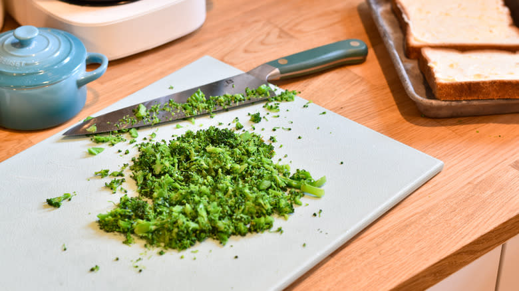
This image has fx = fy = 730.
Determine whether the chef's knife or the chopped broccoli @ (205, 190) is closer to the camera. Comparing how far the chef's knife and the chopped broccoli @ (205, 190) are from the camera, the nearer is the chopped broccoli.
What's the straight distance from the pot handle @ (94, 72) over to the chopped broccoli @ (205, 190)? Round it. The distance separating the pot handle @ (94, 72) and the chopped broccoli @ (205, 190) is roughly 17 centimetres.
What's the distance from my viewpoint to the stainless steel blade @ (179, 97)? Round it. Judging by eye, the stainless steel blade @ (179, 97) is 70 centimetres from the camera.
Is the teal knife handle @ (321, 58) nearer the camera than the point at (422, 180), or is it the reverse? In the comparison between the teal knife handle @ (321, 58) and the point at (422, 180), the closer to the camera is the point at (422, 180).
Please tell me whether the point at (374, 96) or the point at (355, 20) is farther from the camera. Of the point at (374, 96) and the point at (355, 20), the one farther from the camera is the point at (355, 20).
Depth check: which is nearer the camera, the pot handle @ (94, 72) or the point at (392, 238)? Of the two, the pot handle @ (94, 72) and the point at (392, 238), the one nearest the camera is the point at (392, 238).
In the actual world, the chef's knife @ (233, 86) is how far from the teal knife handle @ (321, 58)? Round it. As the crow flies, the chef's knife @ (233, 86) to the teal knife handle @ (321, 58) is 10 centimetres.
